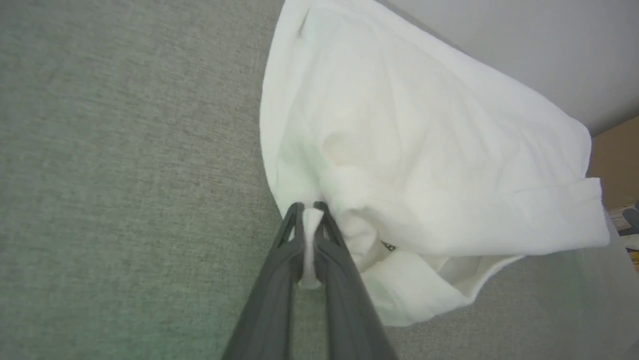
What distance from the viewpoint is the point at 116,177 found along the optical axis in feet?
0.32

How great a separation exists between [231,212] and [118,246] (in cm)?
4.3

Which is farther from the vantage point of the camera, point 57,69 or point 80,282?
point 57,69

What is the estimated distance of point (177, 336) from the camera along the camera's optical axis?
3.50 inches

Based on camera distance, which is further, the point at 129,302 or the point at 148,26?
the point at 148,26

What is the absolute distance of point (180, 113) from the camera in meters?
0.12

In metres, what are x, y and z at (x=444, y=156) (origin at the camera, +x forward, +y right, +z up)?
(0.154, 0.079, 0.011)

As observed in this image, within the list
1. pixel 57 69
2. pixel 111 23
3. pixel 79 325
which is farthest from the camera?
pixel 111 23

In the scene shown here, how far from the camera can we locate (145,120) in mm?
110

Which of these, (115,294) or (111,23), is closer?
(115,294)

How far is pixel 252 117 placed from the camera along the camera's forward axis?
0.14m

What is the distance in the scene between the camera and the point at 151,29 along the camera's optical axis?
13.4 cm

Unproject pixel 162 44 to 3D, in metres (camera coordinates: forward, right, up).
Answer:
(0.132, -0.086, 0.071)

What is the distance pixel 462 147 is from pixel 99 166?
0.653ft

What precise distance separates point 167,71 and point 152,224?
0.261ft

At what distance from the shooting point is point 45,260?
0.08 m

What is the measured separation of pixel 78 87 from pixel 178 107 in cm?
4.3

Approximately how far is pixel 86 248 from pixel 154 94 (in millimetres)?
73

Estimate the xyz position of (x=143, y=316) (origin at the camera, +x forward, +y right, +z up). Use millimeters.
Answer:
(87, -64, -52)

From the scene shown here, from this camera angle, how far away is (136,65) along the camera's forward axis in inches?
4.75

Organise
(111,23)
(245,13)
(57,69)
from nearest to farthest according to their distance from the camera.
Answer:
1. (57,69)
2. (111,23)
3. (245,13)

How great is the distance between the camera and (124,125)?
106 millimetres

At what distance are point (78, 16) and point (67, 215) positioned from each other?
10.7 centimetres
